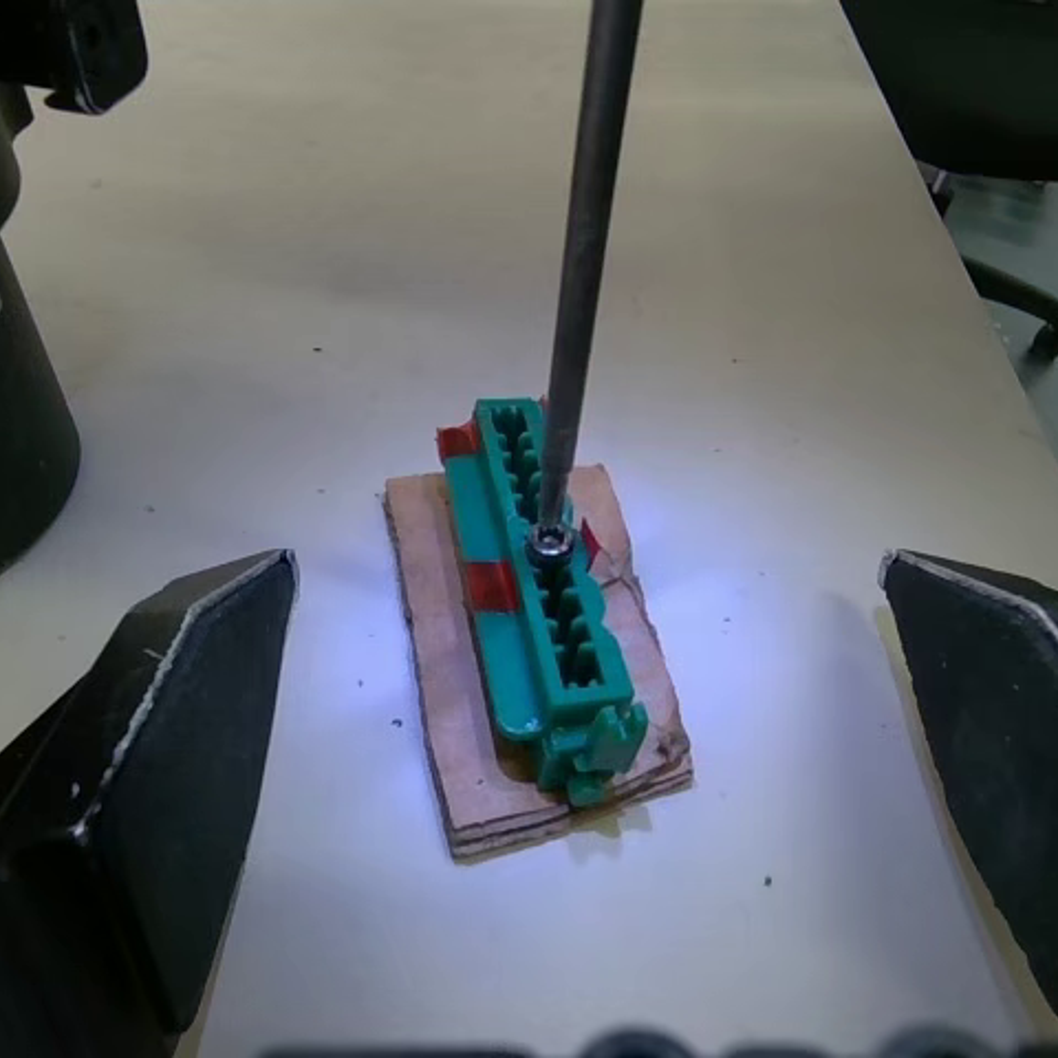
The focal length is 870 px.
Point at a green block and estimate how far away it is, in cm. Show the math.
Position in the image: (552, 662)
Edges: (475, 624), (596, 582)
Size in the image = √((596 − 475)² + (624 − 582)²) = 128 px
Actual size ≈ 1.3 cm
Distance = focal length × actual size ÷ size in the image = 870 × 1.3 ÷ 128 = 8.8 cm
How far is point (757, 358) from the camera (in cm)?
14.4
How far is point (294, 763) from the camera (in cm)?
9.4
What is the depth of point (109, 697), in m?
0.07
